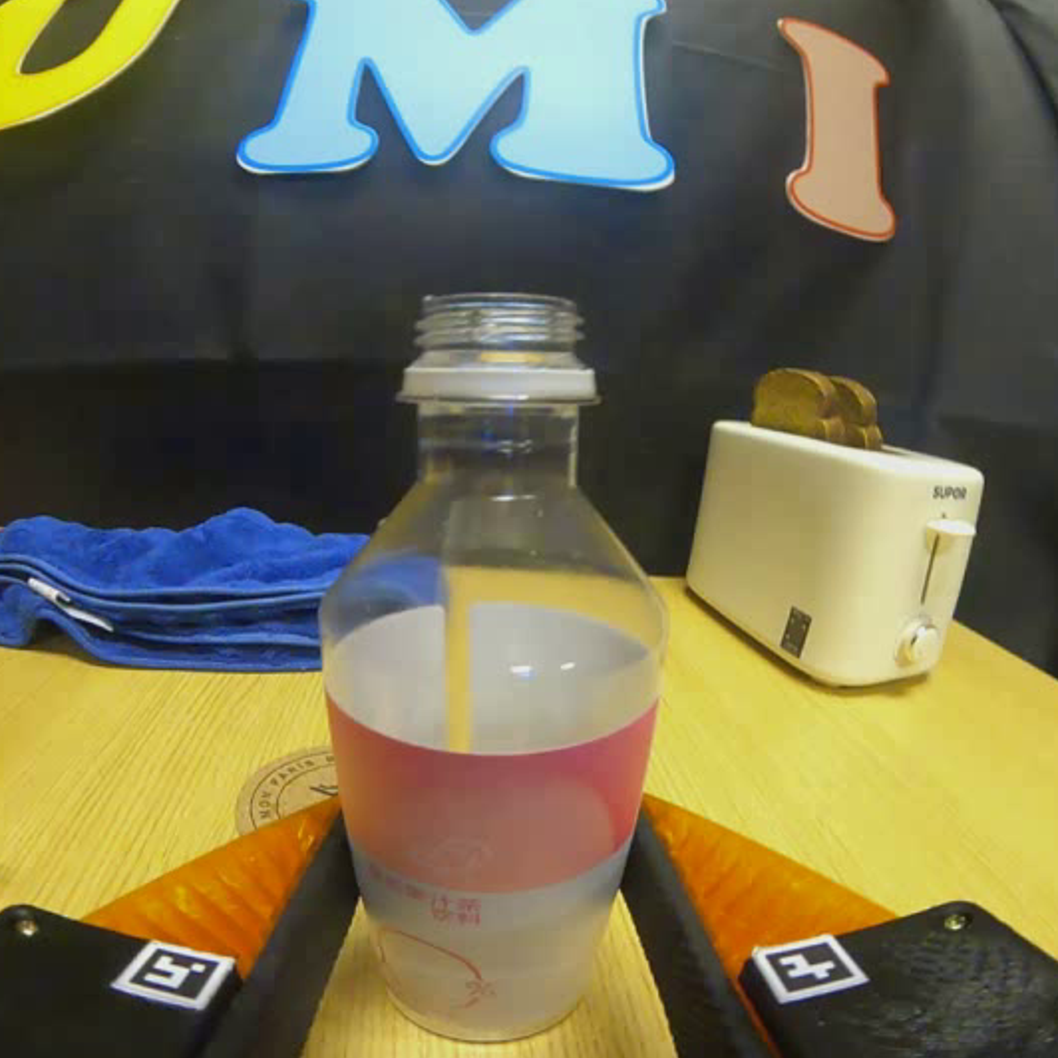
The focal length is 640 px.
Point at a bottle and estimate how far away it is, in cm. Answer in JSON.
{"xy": [494, 613], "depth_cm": 9.1}
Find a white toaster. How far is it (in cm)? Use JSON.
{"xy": [830, 524], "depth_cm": 32.5}
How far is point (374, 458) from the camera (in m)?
0.495
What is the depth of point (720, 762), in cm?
26.4
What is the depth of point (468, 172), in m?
0.428
